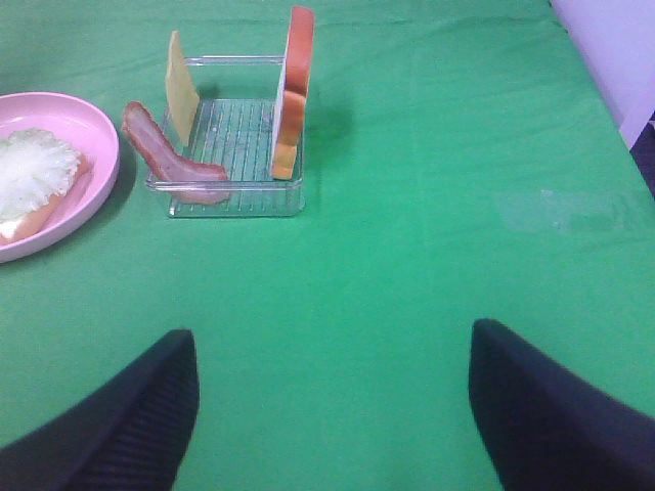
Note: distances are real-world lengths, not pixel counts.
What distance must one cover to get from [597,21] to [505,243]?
1.171 feet

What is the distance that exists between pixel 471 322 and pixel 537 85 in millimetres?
333

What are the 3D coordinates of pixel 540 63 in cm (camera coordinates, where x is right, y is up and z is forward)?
(25.6, 19.6, 61.9)

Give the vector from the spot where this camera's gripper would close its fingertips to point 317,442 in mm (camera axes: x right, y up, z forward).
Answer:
(-7, -111, 220)

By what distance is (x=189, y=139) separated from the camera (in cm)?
53.0

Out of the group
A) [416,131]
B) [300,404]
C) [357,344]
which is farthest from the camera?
[416,131]

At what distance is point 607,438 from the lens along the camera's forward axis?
7.1 cm

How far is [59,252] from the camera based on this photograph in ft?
1.44

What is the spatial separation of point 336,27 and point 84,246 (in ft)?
1.38

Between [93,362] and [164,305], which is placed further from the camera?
[164,305]

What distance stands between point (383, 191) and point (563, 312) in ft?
0.61

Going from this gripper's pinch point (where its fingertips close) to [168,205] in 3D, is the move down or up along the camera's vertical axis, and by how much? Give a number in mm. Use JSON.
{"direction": "up", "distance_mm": 51}

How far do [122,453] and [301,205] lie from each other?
0.40 meters

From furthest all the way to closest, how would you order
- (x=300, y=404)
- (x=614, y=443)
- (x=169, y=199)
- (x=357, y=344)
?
1. (x=169, y=199)
2. (x=357, y=344)
3. (x=300, y=404)
4. (x=614, y=443)

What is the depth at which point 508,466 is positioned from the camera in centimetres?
10.1

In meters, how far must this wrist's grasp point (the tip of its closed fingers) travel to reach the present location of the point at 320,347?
0.27

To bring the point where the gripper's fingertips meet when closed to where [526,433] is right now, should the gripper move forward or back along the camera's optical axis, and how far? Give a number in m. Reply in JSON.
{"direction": "back", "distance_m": 0.028}

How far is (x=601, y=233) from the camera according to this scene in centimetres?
45.4

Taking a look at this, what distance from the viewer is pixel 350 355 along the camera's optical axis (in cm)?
38.0

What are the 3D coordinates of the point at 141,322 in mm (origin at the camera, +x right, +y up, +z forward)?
(-143, -74, 396)

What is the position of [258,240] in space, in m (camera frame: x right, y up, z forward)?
(-0.061, -0.012, 0.448)

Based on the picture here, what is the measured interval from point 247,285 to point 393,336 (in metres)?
0.12

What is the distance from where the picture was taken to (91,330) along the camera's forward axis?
0.39 metres

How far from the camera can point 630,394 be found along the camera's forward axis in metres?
0.36

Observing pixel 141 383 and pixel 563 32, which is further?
pixel 563 32

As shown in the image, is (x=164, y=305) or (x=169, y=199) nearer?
(x=164, y=305)

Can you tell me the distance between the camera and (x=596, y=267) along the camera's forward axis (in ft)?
1.41
